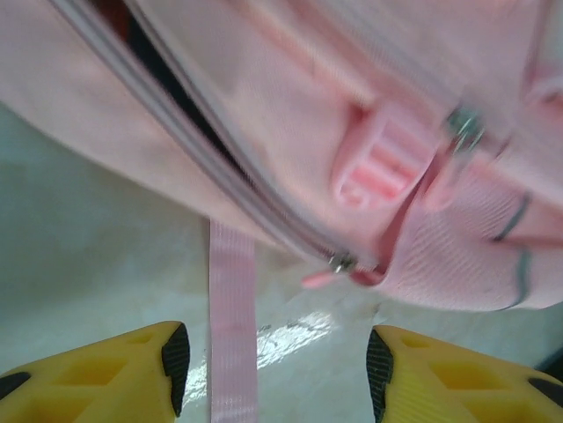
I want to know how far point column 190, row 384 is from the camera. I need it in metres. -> 0.176 metres
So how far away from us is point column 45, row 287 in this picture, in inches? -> 6.0 inches
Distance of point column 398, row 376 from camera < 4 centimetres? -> no
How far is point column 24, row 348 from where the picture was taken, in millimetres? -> 149 millimetres
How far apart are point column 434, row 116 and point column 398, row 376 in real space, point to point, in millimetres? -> 96 millimetres
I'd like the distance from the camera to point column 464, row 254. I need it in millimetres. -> 168 millimetres
